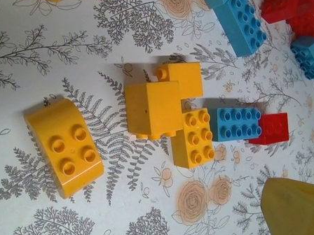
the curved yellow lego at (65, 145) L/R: left
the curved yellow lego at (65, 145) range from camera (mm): 172
